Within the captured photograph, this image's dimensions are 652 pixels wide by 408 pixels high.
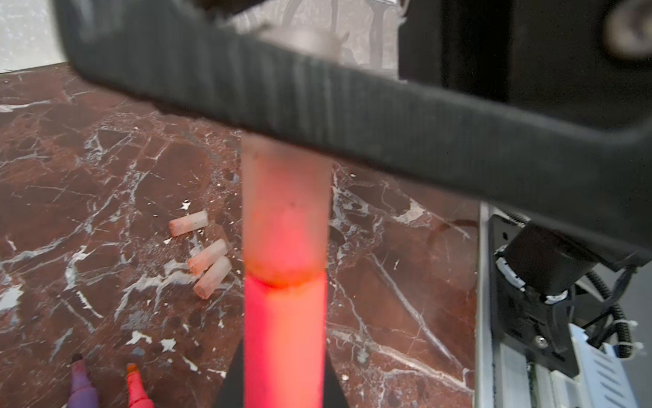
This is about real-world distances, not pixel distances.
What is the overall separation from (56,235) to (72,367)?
0.412ft

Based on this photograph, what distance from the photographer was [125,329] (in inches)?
8.55

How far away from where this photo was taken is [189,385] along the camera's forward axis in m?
0.21

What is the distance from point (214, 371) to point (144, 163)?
248mm

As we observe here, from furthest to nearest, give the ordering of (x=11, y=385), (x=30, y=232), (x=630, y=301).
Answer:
(x=630, y=301) → (x=30, y=232) → (x=11, y=385)

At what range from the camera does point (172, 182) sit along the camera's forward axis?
337mm

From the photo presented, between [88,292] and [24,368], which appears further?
[88,292]

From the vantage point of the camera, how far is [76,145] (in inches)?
13.02

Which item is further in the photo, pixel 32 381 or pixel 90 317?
pixel 90 317

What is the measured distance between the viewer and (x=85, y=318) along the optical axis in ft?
0.69

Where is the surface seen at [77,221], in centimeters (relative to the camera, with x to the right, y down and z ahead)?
(-23.9, 1.6, 26.3)

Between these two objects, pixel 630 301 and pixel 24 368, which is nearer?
pixel 24 368

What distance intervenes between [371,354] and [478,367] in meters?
0.10

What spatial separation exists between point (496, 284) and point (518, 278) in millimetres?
26

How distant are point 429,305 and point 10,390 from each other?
0.34m

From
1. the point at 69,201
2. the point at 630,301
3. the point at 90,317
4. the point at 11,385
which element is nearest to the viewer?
the point at 11,385

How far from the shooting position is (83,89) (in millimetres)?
419

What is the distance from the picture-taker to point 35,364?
0.18 metres

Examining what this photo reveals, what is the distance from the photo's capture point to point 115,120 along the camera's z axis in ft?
1.28

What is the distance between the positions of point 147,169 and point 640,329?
579mm

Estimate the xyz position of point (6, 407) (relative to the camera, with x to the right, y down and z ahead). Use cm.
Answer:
(-19.3, 11.5, 16.6)

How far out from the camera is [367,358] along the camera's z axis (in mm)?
267

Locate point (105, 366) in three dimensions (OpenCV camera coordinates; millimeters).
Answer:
(-152, 104, 197)
